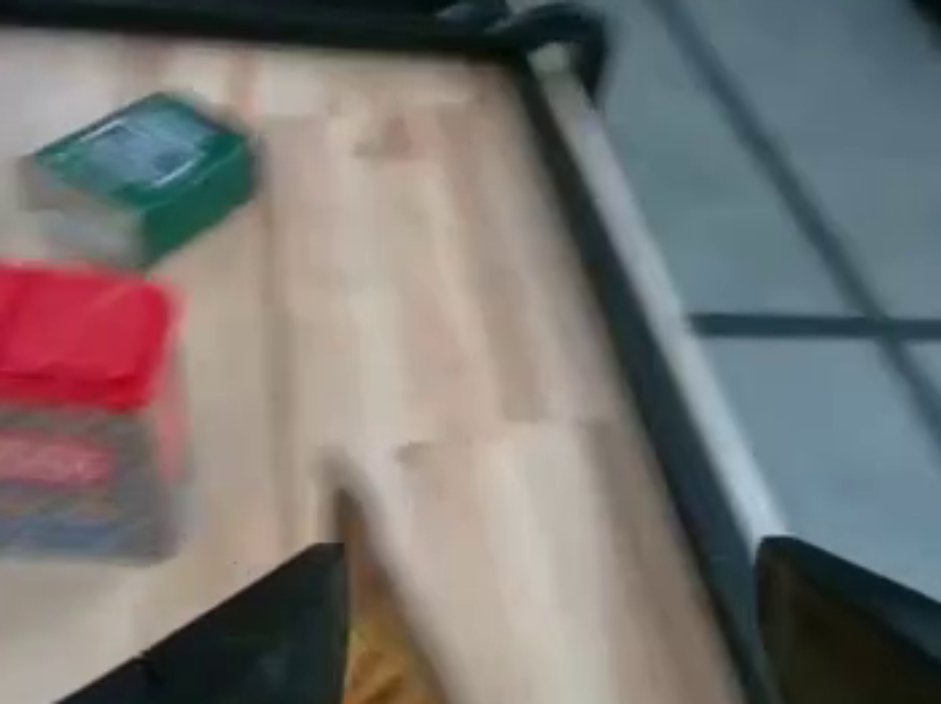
### If the hand sits mid-frame, which side of it, left or right, has less room to spare because of the green pepper tin seen at (x=138, y=178)?
[A] right
[B] left
[B]

### Which half of the photo, left or right, would you crop off to get rid of the green pepper tin seen at (x=138, y=178)?
[A] left
[B] right
[A]

